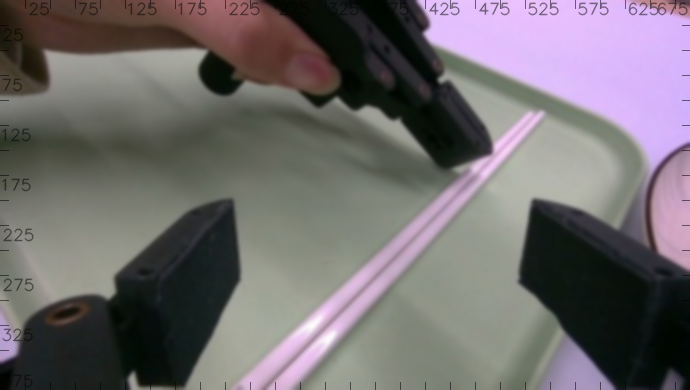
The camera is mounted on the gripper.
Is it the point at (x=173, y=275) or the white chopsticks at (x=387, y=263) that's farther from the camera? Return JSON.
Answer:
{"estimate": "white chopsticks at (x=387, y=263)"}
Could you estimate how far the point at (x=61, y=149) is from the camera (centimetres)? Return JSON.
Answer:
{"estimate_cm": 19.8}
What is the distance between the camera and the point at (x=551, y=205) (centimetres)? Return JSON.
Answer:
{"estimate_cm": 8.8}
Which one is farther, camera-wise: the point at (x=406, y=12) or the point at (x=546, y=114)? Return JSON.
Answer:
{"estimate": "point at (x=546, y=114)"}
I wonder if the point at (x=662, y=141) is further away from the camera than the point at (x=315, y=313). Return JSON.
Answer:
{"estimate": true}
